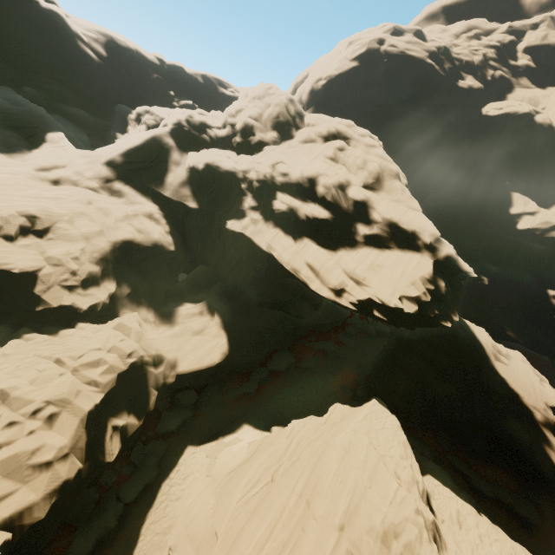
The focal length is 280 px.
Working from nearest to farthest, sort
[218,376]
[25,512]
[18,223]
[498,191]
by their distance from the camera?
[25,512]
[18,223]
[218,376]
[498,191]

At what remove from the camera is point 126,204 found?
2678 cm

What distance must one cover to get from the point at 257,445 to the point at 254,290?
43.8 ft

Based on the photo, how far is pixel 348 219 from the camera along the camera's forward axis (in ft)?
81.3

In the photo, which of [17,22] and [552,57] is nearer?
[17,22]

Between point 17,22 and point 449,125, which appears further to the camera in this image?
point 449,125

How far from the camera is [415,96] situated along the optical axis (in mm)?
59375

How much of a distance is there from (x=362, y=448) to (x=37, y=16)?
55.5m

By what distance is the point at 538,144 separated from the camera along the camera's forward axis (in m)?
53.5

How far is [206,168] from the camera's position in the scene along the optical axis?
1137 inches

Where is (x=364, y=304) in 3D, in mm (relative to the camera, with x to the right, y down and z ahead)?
(6473, 2029, 20609)

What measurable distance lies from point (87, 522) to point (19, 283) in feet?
47.0

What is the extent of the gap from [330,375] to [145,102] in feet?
175

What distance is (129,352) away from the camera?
61.4ft

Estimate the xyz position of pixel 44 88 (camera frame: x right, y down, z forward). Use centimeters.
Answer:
(-3044, -2466, 3628)

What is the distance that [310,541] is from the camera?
11.9 meters

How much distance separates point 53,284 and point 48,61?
3801 centimetres

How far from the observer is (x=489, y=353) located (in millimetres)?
28078

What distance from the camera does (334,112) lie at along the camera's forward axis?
66.8 meters

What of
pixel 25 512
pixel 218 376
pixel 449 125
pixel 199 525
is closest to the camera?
pixel 25 512

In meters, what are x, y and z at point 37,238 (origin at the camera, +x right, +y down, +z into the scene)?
(-17.00, -2.80, 19.67)

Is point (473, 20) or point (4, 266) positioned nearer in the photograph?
point (4, 266)

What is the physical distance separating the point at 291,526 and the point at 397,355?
22.0 meters
